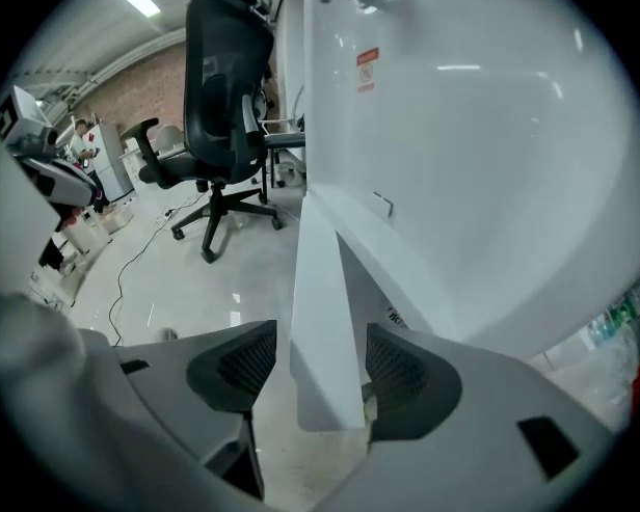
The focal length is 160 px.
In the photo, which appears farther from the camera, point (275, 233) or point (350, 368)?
point (275, 233)

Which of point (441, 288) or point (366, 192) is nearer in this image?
point (441, 288)

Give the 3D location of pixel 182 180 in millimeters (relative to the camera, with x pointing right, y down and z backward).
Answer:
(-546, -294, -459)

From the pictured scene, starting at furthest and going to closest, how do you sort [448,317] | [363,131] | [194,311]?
1. [194,311]
2. [363,131]
3. [448,317]

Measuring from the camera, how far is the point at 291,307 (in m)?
0.516

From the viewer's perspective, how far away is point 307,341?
99mm

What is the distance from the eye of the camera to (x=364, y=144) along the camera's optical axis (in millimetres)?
132

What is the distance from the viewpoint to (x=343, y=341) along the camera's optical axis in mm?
97

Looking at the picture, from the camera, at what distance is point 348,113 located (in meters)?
0.133

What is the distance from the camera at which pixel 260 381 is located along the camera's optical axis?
73 millimetres

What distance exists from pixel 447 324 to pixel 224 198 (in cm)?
99.1

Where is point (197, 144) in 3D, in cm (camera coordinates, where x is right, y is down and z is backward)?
(-38.9, -34.8, -35.2)

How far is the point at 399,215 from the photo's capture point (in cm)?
12.2

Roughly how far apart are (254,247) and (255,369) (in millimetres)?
710

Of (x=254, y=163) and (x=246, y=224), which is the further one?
(x=246, y=224)

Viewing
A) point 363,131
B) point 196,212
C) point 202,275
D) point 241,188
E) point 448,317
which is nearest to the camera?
point 448,317

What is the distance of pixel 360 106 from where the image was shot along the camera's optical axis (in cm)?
11.5

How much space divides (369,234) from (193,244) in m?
0.948

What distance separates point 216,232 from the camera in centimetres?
79.6

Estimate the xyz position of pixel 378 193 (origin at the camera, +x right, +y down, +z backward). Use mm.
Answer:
(56, -59, -138)

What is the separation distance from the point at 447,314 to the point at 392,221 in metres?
0.087

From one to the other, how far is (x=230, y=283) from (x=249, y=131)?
61.0cm

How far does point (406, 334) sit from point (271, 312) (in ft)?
1.649
